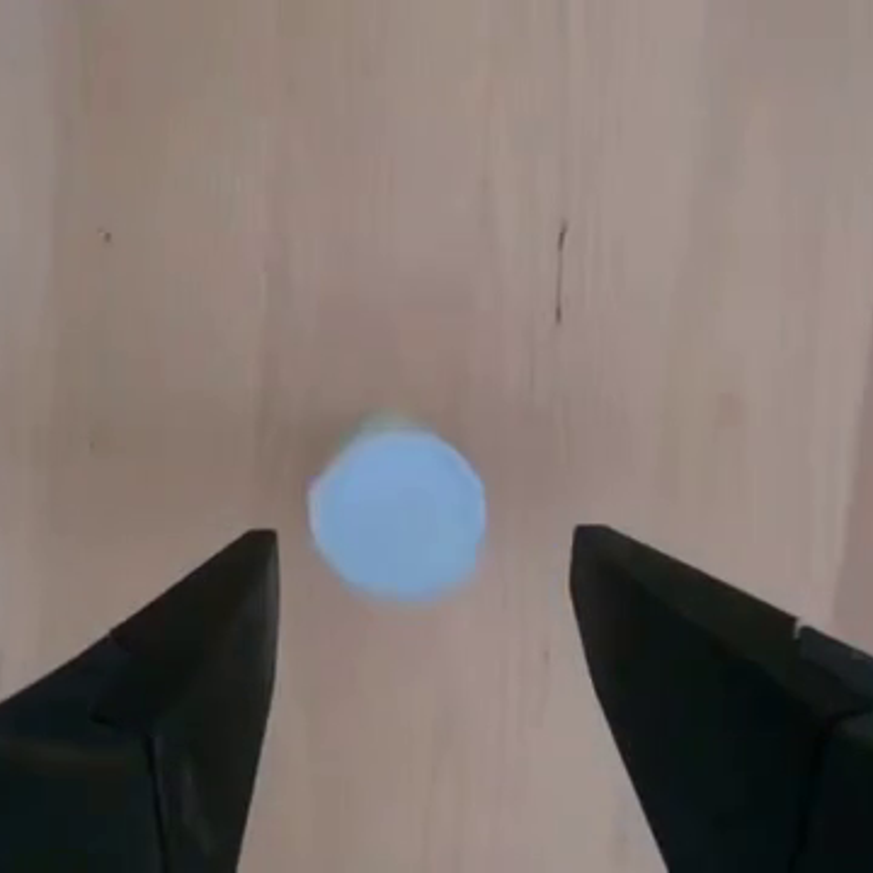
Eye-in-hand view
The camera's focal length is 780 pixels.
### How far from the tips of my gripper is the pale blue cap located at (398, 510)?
~16 millimeters.

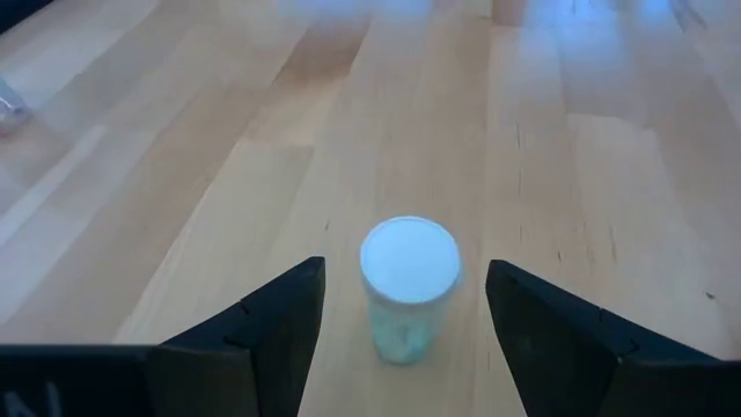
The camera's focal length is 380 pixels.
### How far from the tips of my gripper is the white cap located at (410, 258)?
~12 millimeters.

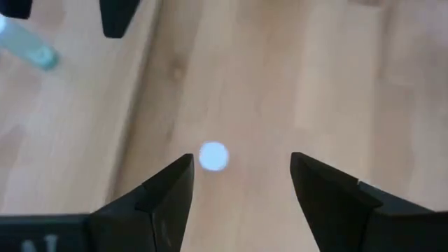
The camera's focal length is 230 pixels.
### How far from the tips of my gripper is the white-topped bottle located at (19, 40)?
~224 millimeters.

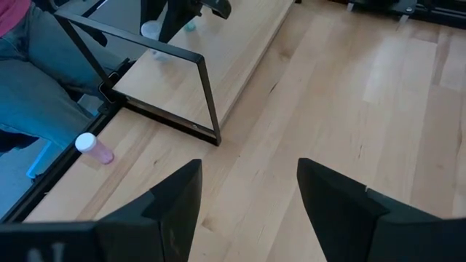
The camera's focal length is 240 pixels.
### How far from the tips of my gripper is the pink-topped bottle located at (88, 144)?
~301 millimeters.

